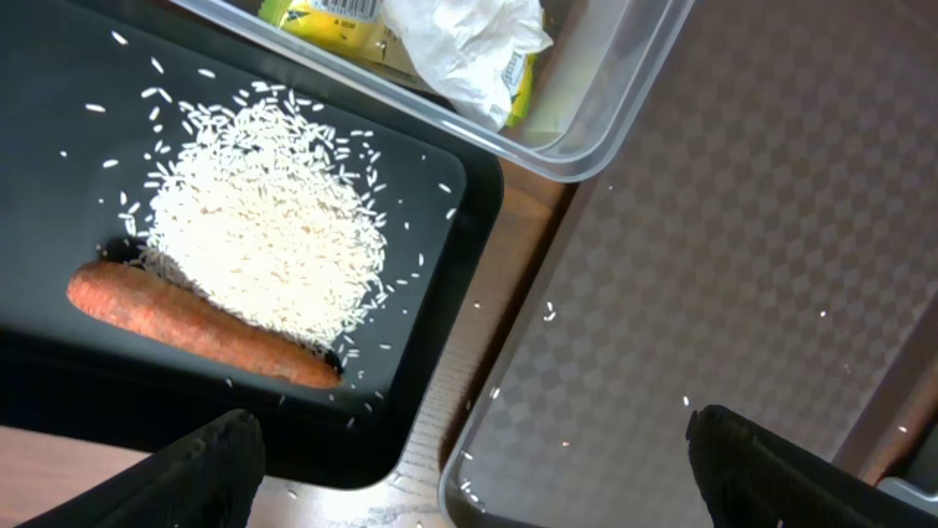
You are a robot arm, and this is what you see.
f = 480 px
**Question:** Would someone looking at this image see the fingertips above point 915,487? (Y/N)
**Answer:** Y

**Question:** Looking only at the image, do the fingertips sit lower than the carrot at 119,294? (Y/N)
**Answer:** Y

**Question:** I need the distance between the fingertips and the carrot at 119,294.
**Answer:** 19.3 centimeters

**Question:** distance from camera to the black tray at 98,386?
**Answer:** 23.8 centimeters

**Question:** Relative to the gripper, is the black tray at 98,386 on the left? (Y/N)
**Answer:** Y

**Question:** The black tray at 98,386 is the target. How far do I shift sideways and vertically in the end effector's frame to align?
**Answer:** left: 18.8 centimeters, down: 8.8 centimeters

